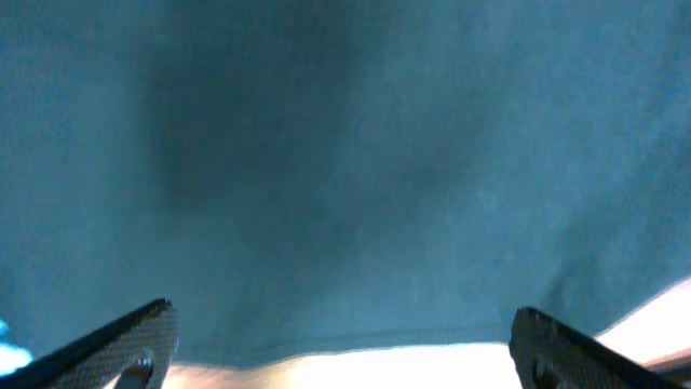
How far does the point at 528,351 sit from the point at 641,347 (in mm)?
264

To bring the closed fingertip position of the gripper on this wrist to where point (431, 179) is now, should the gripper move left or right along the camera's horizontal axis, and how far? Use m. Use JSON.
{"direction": "right", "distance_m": 0.042}

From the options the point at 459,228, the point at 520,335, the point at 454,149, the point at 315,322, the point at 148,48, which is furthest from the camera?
the point at 315,322

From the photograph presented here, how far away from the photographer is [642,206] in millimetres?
188

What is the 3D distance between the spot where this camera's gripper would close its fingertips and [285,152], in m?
0.09

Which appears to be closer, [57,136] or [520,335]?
[520,335]

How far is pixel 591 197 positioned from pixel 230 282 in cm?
20.1

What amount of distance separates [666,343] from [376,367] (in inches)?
8.71

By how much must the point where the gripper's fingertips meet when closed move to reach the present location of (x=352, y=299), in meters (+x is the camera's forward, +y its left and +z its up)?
(0.119, -0.004, -0.030)

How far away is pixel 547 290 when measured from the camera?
0.724 ft

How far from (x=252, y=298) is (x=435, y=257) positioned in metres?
0.11

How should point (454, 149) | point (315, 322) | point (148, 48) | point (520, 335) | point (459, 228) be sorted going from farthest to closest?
point (315, 322), point (459, 228), point (454, 149), point (148, 48), point (520, 335)

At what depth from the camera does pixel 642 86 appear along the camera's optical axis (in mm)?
151

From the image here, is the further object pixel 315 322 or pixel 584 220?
pixel 315 322

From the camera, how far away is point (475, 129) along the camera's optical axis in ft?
0.51

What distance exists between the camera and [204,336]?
224 millimetres

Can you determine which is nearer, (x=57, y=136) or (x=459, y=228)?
(x=57, y=136)

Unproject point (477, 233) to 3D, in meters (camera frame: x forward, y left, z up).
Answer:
(0.191, -0.071, -0.021)

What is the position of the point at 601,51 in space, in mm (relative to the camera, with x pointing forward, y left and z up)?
(141, -104, 59)

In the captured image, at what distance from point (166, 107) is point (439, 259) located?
157 mm

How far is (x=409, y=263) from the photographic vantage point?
200 mm

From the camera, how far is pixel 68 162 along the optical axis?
153 millimetres

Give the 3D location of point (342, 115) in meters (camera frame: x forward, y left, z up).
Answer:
(0.149, 0.002, 0.034)

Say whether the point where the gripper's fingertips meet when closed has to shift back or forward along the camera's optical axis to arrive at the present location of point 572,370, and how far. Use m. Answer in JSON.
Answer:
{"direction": "back", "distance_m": 0.025}

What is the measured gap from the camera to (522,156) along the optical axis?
0.17 meters

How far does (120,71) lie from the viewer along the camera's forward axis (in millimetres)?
134

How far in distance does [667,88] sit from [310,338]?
232 mm
